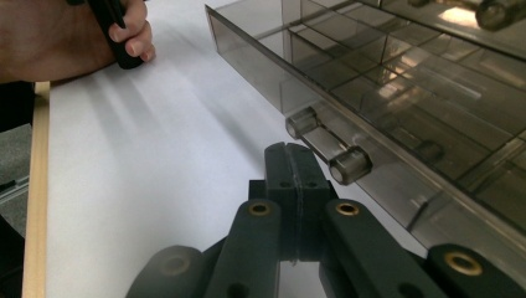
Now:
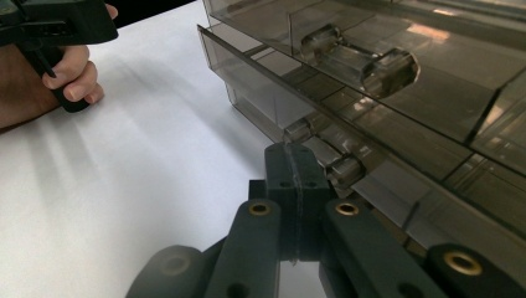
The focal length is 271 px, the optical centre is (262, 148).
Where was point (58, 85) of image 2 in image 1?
[122, 38]
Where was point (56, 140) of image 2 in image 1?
[114, 93]
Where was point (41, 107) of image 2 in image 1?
[98, 62]
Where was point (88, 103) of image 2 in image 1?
[143, 61]
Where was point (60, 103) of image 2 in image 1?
[115, 59]
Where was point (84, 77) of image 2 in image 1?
[144, 34]
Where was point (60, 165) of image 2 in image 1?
[120, 114]
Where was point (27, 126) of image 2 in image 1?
[85, 79]
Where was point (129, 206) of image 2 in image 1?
[192, 152]
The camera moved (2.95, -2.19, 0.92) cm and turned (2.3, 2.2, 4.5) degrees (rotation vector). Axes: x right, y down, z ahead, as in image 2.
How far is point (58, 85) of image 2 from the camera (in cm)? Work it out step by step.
In image 1: (122, 38)
Lens distortion: small
Corrected for the turn = (122, 38) rotated by (-2.3, -2.2, -4.5) degrees = (103, 60)
Parallax in x = 103 − 58 = 45 px
Pixels from centre = 103 − 262 = -159 px
Depth = (focal length × move right − pixels from centre × move ahead) ÷ parallax = (271 × 2.95 − (-159) × 0.92) ÷ 45 = (799.45 − (-146.28)) ÷ 45 = 945.73 ÷ 45 = 21.0 cm
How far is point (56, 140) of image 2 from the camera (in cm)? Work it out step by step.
In image 1: (114, 93)
Lens distortion: small
Corrected for the turn = (114, 93) rotated by (-2.3, -2.2, -4.5) degrees = (98, 115)
Parallax in x = 98 − 56 = 42 px
Pixels from centre = 98 − 262 = -164 px
Depth = (focal length × move right − pixels from centre × move ahead) ÷ parallax = (271 × 2.95 − (-164) × 0.92) ÷ 42 = (799.45 − (-150.88)) ÷ 42 = 950.33 ÷ 42 = 22.6 cm
